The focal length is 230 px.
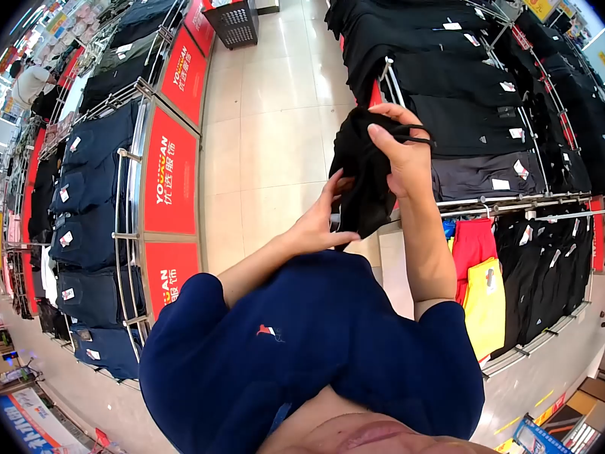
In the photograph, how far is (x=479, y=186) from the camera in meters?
0.675

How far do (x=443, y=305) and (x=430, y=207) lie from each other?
0.525ft

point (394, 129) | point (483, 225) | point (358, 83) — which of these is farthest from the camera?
point (358, 83)

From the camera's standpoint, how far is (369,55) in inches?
30.15

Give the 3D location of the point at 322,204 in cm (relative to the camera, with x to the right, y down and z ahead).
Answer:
(3.2, -3.6, 37.6)

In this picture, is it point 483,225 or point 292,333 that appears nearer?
point 292,333

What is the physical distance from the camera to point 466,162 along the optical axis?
0.703 m

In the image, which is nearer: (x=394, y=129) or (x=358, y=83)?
(x=394, y=129)

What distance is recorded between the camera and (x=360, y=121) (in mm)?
261

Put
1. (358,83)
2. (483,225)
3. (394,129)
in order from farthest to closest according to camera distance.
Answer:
(358,83), (483,225), (394,129)

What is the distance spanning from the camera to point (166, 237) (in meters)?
1.055

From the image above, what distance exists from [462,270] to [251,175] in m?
1.325

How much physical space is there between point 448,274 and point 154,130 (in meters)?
1.297

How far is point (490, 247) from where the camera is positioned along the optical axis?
592 millimetres

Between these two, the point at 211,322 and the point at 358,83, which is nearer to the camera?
the point at 211,322

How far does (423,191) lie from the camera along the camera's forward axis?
0.890 feet

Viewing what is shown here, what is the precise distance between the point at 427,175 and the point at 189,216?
53.26 inches

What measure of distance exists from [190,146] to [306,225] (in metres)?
1.293

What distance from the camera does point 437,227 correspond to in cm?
29.8

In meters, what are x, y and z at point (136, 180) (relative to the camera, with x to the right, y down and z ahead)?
(-0.758, -0.210, 0.851)

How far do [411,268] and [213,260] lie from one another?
55.19 inches

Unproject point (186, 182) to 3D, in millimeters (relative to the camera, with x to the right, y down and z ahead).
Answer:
(-733, -279, 1324)

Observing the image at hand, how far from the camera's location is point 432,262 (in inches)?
12.75
